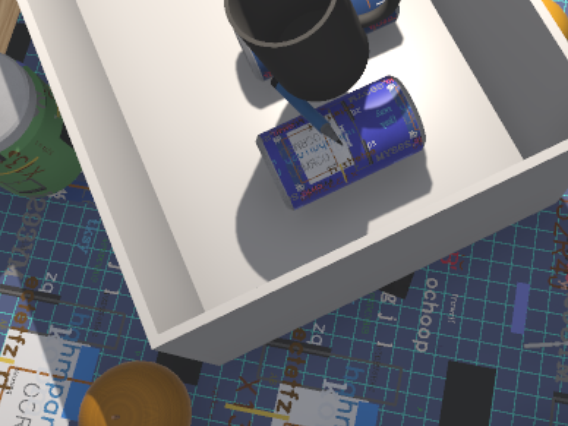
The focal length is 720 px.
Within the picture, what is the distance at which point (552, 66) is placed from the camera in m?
0.448

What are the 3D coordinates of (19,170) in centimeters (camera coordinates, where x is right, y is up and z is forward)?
(-20.0, 3.3, 57.0)

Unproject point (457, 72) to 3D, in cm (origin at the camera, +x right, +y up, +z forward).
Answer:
(14.9, 12.1, 60.8)

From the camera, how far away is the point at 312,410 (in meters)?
0.558

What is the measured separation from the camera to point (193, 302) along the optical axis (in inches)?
21.98

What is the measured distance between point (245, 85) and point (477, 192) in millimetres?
284

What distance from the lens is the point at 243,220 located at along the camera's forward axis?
1.968 feet

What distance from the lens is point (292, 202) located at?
55.3 cm

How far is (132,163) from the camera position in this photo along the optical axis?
1.894 ft

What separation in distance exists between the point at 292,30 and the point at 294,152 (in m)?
0.100

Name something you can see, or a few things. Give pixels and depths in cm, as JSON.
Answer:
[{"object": "can", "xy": [365, 136], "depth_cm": 53.8}, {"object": "jar", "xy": [0, 123], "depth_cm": 53.2}]

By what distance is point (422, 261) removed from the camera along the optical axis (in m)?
0.543

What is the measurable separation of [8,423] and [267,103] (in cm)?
33.0

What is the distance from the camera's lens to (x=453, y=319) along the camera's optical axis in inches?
22.05
